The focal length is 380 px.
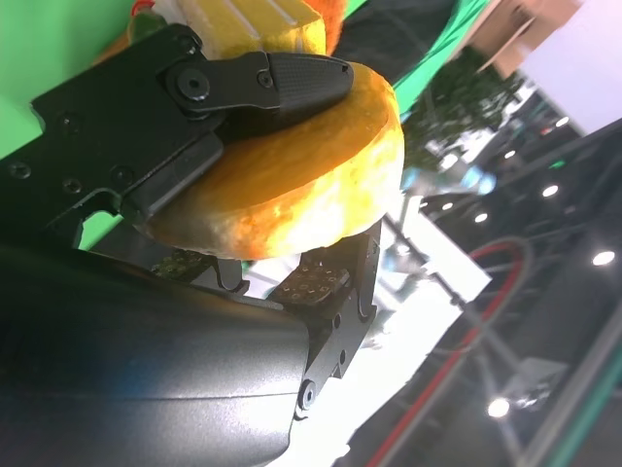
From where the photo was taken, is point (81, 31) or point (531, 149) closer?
point (81, 31)

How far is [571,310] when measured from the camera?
3.734 m

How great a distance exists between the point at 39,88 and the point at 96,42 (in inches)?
2.30

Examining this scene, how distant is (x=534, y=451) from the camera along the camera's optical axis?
295.1 cm

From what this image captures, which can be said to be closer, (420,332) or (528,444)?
(420,332)

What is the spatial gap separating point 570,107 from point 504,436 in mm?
2790

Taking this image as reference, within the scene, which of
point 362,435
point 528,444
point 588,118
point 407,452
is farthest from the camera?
point 362,435

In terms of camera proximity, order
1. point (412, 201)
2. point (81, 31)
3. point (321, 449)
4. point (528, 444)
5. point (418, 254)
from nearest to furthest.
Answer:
point (81, 31)
point (418, 254)
point (412, 201)
point (321, 449)
point (528, 444)

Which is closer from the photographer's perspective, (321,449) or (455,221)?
(321,449)

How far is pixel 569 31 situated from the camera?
2.312 m

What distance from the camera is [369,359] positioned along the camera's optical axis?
2.120 metres

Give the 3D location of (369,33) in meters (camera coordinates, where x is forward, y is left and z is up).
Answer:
(1.045, -0.151, 0.552)

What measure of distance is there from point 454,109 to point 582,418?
351.0 centimetres

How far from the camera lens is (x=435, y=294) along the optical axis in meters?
2.226

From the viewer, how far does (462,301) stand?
978 millimetres

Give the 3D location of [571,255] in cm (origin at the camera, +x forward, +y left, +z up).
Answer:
(434.8, -297.5, -26.7)

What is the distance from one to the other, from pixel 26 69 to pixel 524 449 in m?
3.915

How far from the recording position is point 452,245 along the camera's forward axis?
7.107ft

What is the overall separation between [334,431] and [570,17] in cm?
263.9

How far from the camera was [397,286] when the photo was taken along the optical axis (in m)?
1.899

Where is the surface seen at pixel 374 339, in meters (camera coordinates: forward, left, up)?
(1.833, -0.286, -0.517)

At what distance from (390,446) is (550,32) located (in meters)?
4.599

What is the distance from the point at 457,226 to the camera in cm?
617.6
